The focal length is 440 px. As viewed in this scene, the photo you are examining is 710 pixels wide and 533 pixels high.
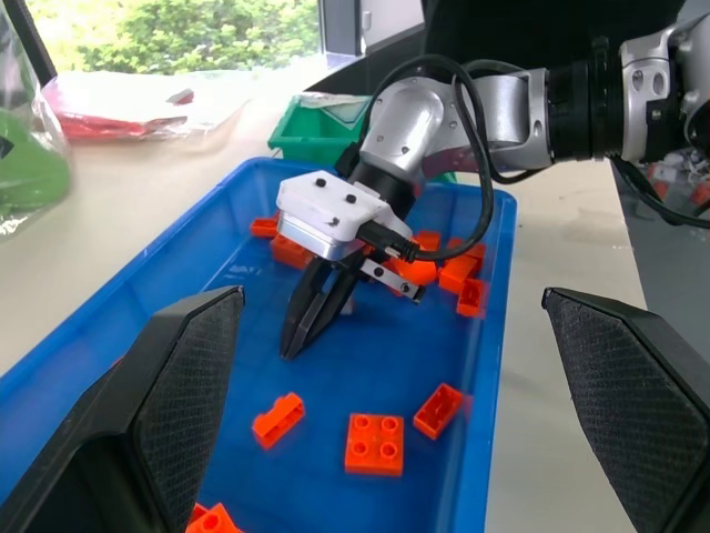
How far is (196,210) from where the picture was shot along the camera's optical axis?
12.36 inches

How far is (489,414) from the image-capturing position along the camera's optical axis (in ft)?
0.625

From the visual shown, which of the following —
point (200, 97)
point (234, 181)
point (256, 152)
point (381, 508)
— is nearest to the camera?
point (381, 508)

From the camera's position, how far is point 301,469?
22.7 centimetres

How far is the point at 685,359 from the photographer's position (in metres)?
0.066

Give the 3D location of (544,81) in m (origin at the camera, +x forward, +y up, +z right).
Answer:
(0.246, 0.108, 0.108)

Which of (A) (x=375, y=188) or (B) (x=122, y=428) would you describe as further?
(A) (x=375, y=188)

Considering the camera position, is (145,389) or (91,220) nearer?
(145,389)

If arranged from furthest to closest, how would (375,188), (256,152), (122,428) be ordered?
(256,152), (375,188), (122,428)

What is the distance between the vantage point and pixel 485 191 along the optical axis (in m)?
0.251

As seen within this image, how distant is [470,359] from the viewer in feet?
0.881

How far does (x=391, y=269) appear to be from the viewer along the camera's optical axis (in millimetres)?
307

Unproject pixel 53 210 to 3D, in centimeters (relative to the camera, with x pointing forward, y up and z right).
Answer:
(45.0, 6.4, -31.4)

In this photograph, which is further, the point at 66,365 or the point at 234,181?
the point at 234,181

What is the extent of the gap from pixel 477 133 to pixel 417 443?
17.4 centimetres

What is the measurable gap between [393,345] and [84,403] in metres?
0.235

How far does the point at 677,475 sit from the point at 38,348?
26.0cm

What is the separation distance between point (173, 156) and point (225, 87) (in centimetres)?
17.9

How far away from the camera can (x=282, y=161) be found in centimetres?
37.3

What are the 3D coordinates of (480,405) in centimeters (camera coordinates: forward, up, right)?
(19.3, -6.0, 5.6)

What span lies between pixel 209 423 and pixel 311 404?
0.183 m

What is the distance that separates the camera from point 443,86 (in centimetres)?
25.7

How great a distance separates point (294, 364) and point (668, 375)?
0.233 m
